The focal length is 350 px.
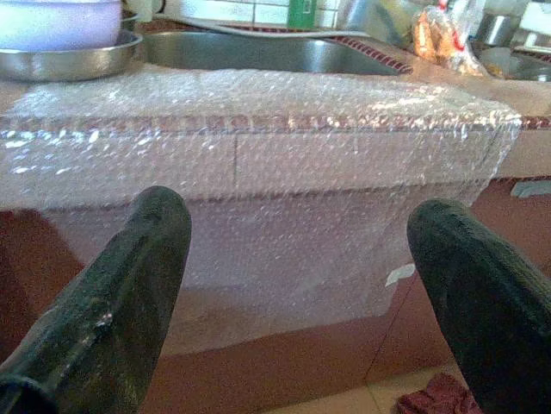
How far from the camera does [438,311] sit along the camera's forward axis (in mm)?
85

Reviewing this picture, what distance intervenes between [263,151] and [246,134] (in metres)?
0.021

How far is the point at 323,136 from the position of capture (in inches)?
12.43

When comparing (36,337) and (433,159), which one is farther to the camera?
(433,159)

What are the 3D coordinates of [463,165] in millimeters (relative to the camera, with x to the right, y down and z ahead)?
(205, -45, 380)

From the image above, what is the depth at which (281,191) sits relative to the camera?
13.30 inches

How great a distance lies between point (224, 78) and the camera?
382 millimetres

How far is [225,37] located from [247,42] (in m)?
0.045

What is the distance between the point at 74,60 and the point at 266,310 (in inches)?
15.54

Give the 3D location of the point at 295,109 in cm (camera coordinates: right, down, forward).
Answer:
(1.8, -9.0, 32.3)

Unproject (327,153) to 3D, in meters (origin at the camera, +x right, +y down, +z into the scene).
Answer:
(0.047, -0.050, 0.324)

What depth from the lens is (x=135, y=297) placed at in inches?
2.56

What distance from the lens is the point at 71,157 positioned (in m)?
0.267

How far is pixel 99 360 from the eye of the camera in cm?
5.6

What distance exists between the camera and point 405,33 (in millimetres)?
672

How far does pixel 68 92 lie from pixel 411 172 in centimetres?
33.7

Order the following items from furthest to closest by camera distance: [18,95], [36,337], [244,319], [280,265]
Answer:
[244,319] > [280,265] > [18,95] > [36,337]

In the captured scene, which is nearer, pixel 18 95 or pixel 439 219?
pixel 439 219

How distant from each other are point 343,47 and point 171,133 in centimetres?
54.5

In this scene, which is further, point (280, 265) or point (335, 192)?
point (280, 265)

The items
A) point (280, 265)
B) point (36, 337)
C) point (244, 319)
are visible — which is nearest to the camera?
point (36, 337)

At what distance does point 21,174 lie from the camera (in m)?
0.264

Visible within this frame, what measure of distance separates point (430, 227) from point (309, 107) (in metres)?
0.260
